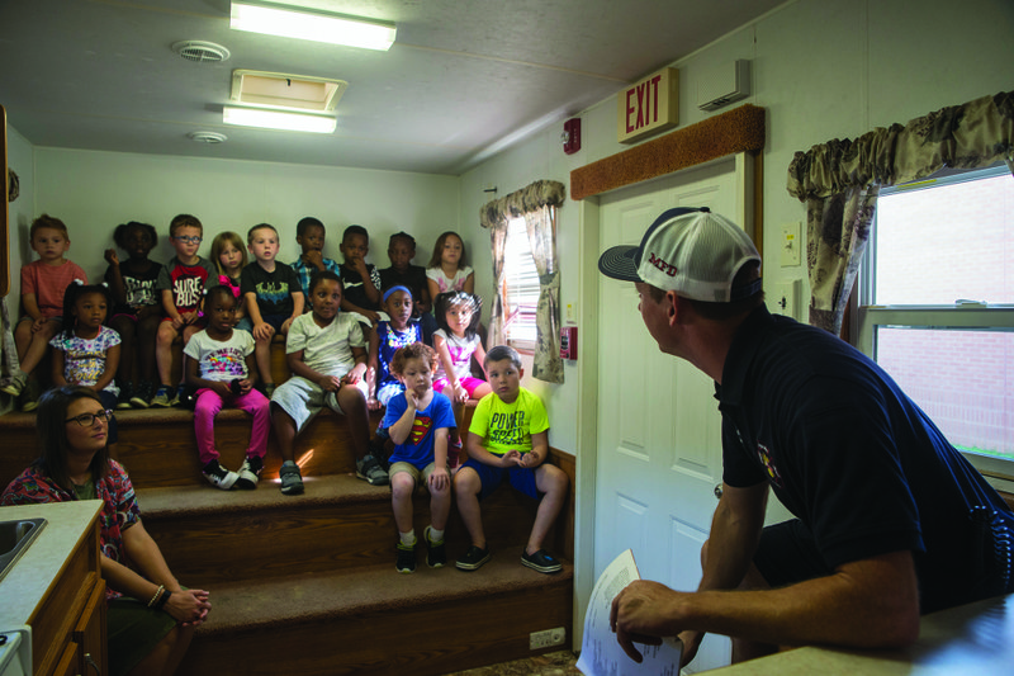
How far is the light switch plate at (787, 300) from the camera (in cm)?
191.9
